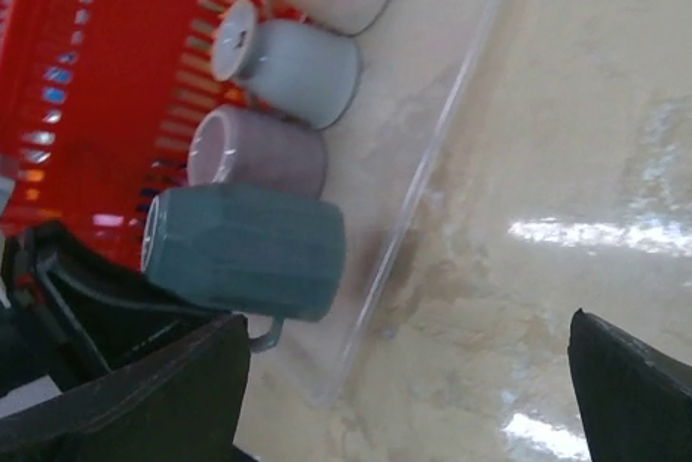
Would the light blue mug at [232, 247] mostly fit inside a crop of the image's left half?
yes
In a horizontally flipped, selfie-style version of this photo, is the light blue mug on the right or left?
right
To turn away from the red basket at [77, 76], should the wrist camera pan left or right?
right
